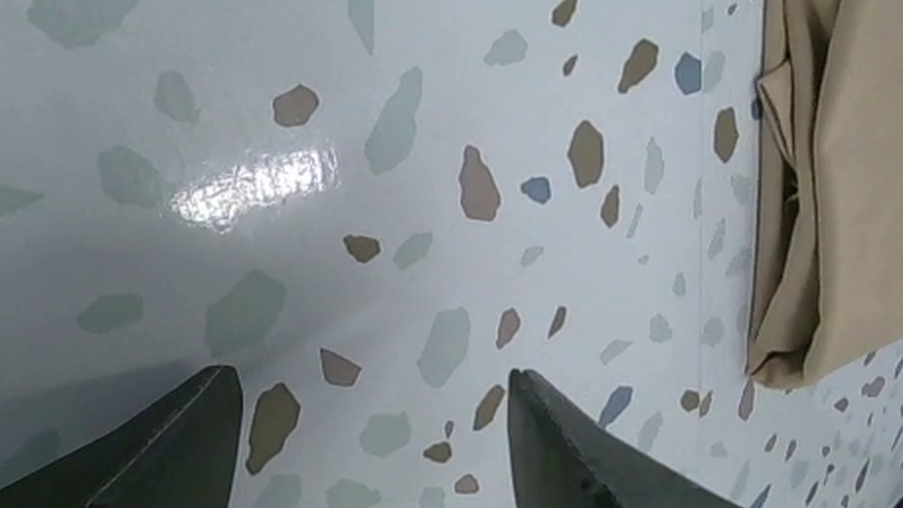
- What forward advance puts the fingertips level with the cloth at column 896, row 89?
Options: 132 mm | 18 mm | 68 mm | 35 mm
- 132 mm
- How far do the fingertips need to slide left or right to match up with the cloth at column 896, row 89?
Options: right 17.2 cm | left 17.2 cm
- right 17.2 cm
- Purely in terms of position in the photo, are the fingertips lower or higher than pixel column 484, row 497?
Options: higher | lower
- higher
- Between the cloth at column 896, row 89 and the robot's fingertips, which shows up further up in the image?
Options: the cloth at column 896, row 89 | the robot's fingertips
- the cloth at column 896, row 89
